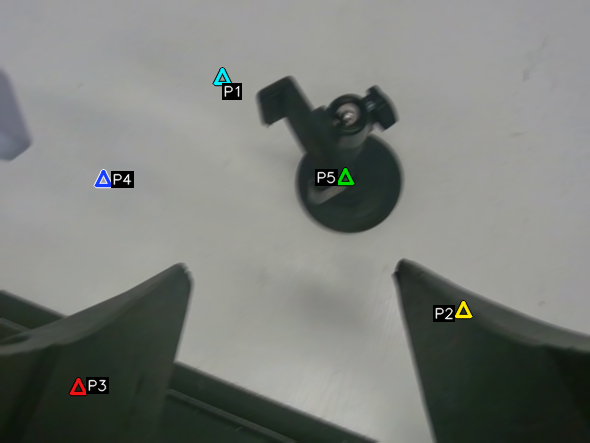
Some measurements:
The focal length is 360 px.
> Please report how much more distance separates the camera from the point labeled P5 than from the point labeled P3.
131 mm
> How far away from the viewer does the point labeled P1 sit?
430 mm
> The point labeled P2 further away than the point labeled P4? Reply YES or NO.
NO
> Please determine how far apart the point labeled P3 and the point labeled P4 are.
415 mm
